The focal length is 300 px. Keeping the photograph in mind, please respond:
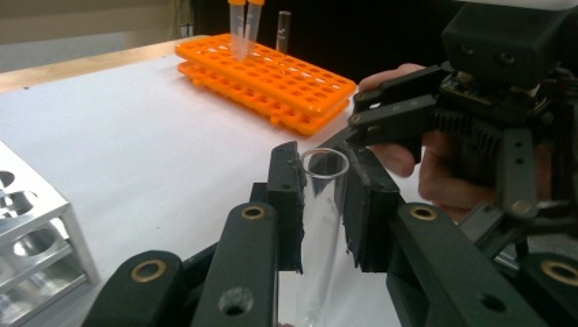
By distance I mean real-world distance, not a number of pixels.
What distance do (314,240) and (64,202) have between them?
0.138m

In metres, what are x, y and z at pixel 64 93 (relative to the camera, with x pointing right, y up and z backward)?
(-0.279, 0.088, -0.365)

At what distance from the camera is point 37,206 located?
0.149m

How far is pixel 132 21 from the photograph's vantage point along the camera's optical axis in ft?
5.080

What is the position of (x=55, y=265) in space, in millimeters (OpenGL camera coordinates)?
(-146, -63, -183)

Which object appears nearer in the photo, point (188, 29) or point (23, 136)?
point (23, 136)

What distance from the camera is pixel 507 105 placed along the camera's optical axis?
5.53 inches

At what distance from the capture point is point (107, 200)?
9.83 inches

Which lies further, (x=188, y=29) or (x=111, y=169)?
(x=188, y=29)

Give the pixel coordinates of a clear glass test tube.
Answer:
(321, 218)

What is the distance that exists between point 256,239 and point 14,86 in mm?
500

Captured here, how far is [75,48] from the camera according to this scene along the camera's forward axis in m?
1.412

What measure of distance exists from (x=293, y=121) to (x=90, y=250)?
24.1 centimetres

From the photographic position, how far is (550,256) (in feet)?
0.206

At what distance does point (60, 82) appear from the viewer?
38.4 cm

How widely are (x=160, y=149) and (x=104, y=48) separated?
5.119 ft

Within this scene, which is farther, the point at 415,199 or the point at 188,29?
the point at 188,29

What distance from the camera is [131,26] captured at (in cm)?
155.8
